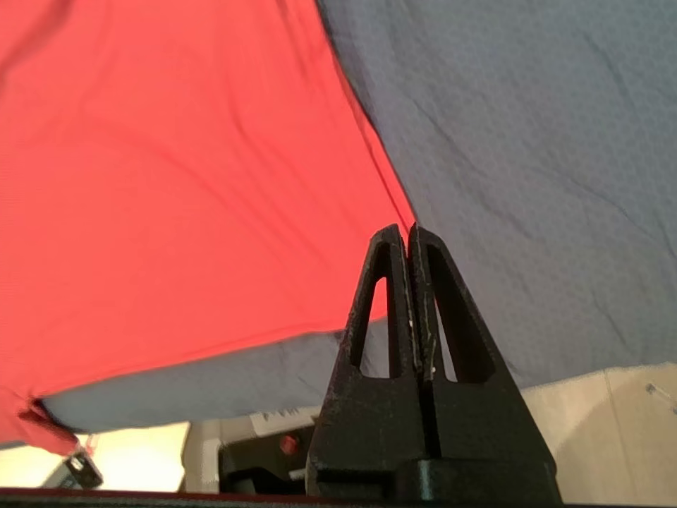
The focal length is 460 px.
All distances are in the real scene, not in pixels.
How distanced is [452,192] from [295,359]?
17.2 cm

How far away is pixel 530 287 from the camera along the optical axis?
0.288 metres

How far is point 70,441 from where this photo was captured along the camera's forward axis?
18.33 inches

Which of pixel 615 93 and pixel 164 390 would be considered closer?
pixel 615 93

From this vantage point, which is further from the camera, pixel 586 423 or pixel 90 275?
pixel 586 423

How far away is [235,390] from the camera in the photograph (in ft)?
1.273

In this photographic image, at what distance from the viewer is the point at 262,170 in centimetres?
33.3

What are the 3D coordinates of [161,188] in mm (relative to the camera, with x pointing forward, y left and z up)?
(367, 139, 51)

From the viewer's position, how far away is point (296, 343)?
34.7cm

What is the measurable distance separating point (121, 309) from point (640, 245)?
0.387m

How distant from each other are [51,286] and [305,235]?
25.0 centimetres

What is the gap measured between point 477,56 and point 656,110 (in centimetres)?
11.2

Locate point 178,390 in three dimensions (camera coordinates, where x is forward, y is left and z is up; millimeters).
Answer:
(400, 137, -118)

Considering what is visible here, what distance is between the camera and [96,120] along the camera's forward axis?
39.4 cm

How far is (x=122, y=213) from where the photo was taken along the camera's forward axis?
381 mm

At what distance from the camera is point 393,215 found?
1.000ft

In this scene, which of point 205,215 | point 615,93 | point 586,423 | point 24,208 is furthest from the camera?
point 586,423

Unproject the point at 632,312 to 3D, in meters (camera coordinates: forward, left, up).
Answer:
(0.279, -0.188, -0.038)

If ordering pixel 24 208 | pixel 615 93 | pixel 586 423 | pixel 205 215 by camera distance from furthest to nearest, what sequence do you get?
pixel 586 423 → pixel 24 208 → pixel 205 215 → pixel 615 93

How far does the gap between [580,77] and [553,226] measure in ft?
0.301

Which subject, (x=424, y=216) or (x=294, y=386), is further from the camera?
(x=294, y=386)

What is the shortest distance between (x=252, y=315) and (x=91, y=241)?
15.8 cm

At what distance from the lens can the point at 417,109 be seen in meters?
0.300
